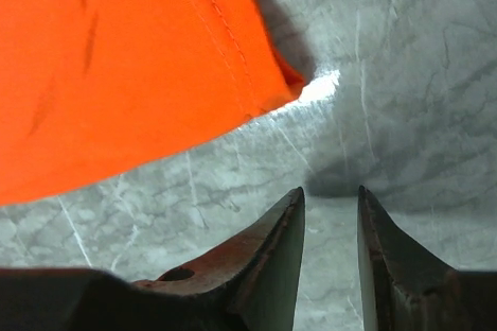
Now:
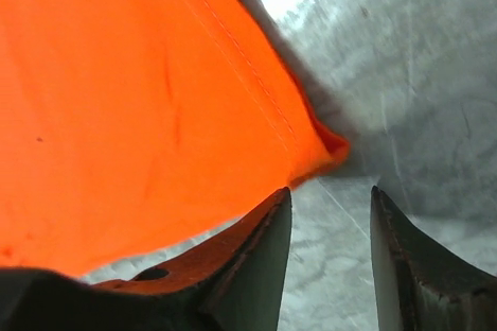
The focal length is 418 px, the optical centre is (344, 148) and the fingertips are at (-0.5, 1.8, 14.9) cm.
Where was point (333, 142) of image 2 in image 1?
[293, 73]
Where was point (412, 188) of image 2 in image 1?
[377, 124]
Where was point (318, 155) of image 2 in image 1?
[274, 88]
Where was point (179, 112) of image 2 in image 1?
[94, 26]
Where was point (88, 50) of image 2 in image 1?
out of view
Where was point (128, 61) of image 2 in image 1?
out of view
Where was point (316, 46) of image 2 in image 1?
out of view
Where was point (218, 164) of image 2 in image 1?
[144, 93]
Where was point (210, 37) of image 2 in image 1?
out of view
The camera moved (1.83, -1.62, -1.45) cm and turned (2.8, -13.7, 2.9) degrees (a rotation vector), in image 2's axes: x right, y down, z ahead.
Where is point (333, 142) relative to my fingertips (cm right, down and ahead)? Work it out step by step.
In image 1: (293, 73)
Lens distortion: small
With the camera's turn undone = (293, 73) rotated by (-2.8, 13.7, -2.9) degrees = (390, 94)
Parallax in x = 390 - 333 = 57 px
Pixels from centre = 390 - 344 = 46 px
Depth = (focal length * move right - pixels from centre * move ahead) / parallax = (418 * 1.83 - 46 * (-1.45)) / 57 = (764.94 - (-66.7)) / 57 = 831.64 / 57 = 14.6 cm
Right of the camera = (x - centre x) * depth / focal length = (333 - 344) * 14.6 / 418 = -0.4 cm
Down from the camera = (y - centre y) * depth / focal length = (142 - 148) * 14.6 / 418 = -0.2 cm
From the fingertips = (right, down, depth) - fingertips = (-0.4, -0.2, 14.6) - (-0.5, 1.8, 14.9) = (0.1, -2.0, -0.3) cm
Would closing now pinch that exact spot? maybe
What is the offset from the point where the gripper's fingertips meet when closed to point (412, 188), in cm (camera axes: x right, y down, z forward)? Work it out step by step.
In image 1: (377, 124)
Lens distortion: small
With the camera's turn undone = (377, 124) rotated by (-2.8, 13.7, -2.9) degrees = (481, 140)
Parallax in x = 481 - 412 = 69 px
Pixels from centre = 481 - 344 = 137 px
Depth = (focal length * move right - pixels from centre * move ahead) / parallax = (418 * 1.83 - 137 * (-1.45)) / 69 = (764.94 - (-198.65)) / 69 = 963.59 / 69 = 14.0 cm
Right of the camera = (x - centre x) * depth / focal length = (412 - 344) * 14.0 / 418 = 2.3 cm
Down from the camera = (y - centre y) * depth / focal length = (188 - 148) * 14.0 / 418 = 1.3 cm
From the fingertips = (right, down, depth) - fingertips = (2.3, 1.3, 14.0) - (-0.5, 1.8, 14.9) = (2.8, -0.5, -0.9) cm
Would closing now pinch that exact spot? maybe
